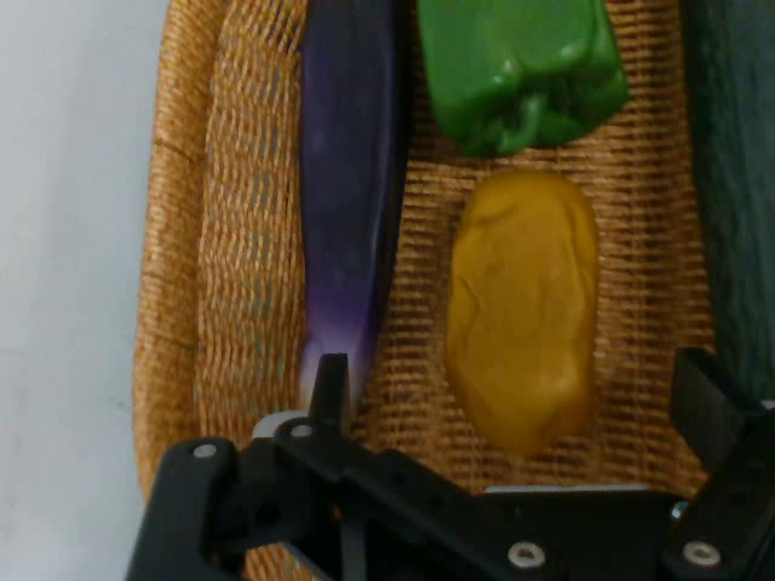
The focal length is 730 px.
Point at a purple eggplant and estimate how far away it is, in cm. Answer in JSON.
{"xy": [352, 182], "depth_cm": 25.9}
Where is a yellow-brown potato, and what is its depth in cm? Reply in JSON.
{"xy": [523, 309], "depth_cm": 22.3}
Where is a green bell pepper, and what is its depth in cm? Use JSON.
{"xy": [521, 62], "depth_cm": 22.7}
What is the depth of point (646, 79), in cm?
27.4
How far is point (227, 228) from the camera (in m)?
0.269
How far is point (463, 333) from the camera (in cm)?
22.7
